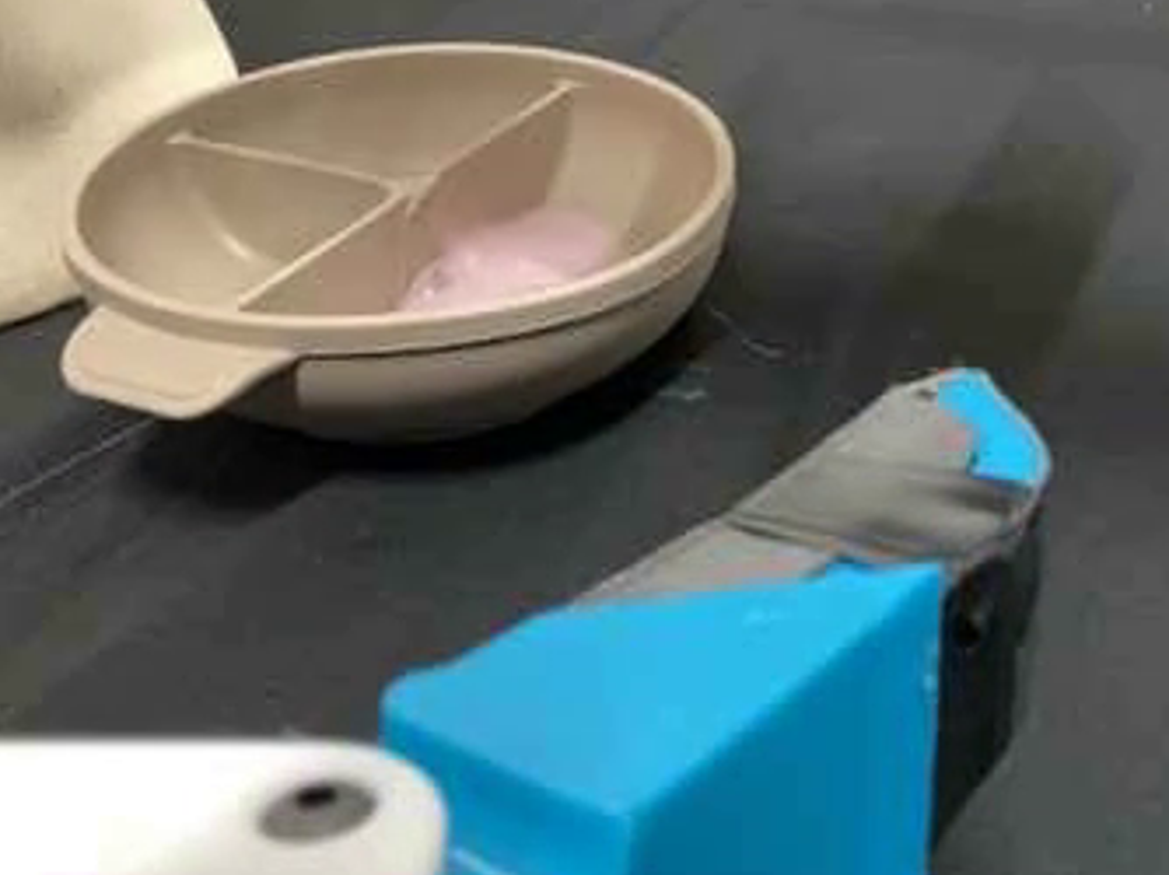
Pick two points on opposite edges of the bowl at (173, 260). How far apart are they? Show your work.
Physical span ~ 15.9 cm
Edges: (68, 243), (722, 243)
Span in pixels = 722 - 68 = 654 px
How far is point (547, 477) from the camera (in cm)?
37.4
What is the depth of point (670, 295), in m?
0.377
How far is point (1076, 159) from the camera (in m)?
0.508
